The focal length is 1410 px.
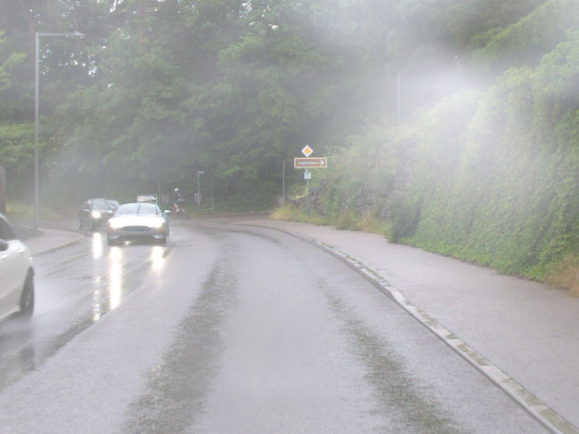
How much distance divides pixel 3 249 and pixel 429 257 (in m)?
14.8

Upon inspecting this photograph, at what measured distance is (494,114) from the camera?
2744 centimetres

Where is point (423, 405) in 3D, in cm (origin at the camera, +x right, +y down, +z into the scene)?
(96, 134, 1002)

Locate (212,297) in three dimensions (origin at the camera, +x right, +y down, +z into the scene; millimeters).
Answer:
(-1114, 1161, 20388)

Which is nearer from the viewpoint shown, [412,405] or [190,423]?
[190,423]

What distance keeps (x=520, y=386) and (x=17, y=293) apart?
20.8 feet

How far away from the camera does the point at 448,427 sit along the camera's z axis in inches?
362

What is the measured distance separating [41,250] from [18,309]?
1.70 meters

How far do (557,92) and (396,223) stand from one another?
72.1ft

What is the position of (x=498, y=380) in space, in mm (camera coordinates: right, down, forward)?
(1701, 1322, 11394)

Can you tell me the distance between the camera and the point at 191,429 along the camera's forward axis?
913 centimetres

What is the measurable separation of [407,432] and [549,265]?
41.6 ft

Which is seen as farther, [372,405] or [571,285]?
[571,285]

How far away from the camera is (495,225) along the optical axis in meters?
27.0

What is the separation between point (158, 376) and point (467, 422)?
3481mm

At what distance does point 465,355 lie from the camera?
1316cm

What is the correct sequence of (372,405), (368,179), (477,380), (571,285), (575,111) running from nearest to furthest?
(372,405)
(477,380)
(571,285)
(575,111)
(368,179)

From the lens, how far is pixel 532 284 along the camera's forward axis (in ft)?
66.7

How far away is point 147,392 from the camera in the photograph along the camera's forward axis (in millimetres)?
10926

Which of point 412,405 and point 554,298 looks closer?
point 412,405

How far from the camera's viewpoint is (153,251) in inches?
1751

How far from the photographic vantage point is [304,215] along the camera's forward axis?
6727cm

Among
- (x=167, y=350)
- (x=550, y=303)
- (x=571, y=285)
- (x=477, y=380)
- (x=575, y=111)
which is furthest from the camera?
(x=575, y=111)
